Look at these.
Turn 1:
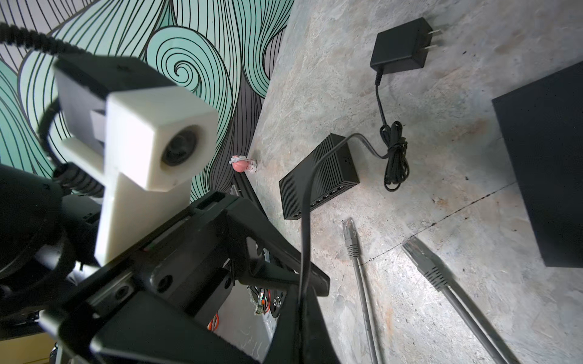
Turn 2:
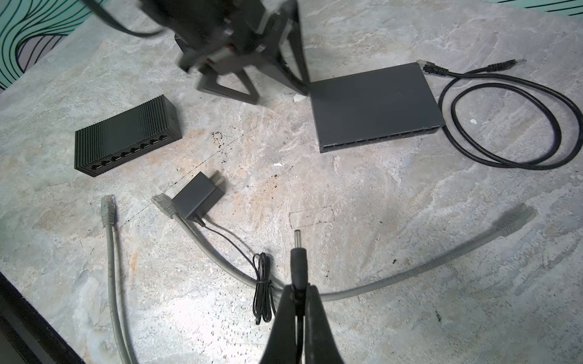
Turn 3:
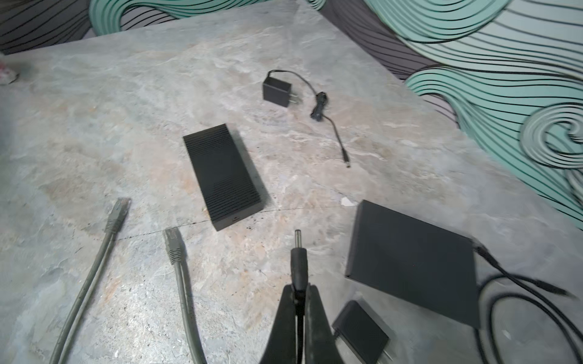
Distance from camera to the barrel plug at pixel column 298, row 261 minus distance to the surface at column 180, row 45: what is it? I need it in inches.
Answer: -13.7
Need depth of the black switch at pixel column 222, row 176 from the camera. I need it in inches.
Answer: 11.2
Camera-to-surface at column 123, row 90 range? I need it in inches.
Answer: 14.4
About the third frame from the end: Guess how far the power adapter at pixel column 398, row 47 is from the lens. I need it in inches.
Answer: 8.2
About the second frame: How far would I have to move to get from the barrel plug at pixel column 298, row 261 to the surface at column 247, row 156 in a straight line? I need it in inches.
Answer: 9.0
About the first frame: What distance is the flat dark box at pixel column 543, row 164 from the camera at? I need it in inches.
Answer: 4.8
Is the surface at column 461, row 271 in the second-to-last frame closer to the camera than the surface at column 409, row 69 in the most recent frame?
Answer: yes
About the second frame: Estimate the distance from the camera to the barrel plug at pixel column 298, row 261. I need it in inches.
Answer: 3.6
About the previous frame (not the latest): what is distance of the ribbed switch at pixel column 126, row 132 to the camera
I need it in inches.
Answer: 12.0
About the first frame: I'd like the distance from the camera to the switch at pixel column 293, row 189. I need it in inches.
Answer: 12.9
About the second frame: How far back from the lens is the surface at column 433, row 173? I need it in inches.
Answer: 10.3
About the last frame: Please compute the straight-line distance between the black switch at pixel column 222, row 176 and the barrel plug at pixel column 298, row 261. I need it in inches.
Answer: 8.7
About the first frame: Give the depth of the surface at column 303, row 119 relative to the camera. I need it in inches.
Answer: 14.7
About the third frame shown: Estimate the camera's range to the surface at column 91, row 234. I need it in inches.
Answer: 10.0
